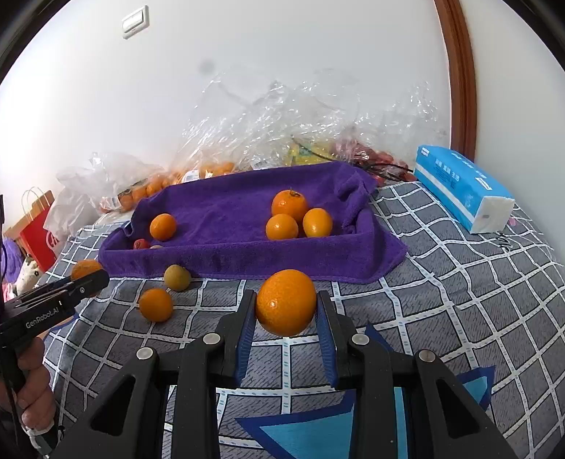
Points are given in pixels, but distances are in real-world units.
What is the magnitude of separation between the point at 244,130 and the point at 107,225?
357mm

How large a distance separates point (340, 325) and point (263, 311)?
0.038m

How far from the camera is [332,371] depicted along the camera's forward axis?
0.217ft

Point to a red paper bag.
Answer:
[38, 229]

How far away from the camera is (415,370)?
0.057 metres

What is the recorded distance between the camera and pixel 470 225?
19.4cm

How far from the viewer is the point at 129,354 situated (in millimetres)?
142

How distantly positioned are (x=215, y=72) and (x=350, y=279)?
503mm

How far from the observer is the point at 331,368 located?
2.69 inches

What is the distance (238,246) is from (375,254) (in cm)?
12.2

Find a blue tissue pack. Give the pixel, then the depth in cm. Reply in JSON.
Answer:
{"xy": [464, 189], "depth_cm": 20.0}

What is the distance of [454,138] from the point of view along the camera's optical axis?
419 mm

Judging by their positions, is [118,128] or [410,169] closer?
[410,169]

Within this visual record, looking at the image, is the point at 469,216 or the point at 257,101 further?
the point at 257,101

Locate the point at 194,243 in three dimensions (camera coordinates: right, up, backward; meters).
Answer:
(-0.112, -0.017, -0.270)

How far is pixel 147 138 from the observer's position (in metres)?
0.485

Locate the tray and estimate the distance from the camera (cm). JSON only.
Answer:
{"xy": [245, 261], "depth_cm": 20.2}

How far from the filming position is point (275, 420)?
3.77 inches

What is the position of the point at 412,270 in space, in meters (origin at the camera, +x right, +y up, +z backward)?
(0.118, -0.036, -0.177)

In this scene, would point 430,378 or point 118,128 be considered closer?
point 430,378
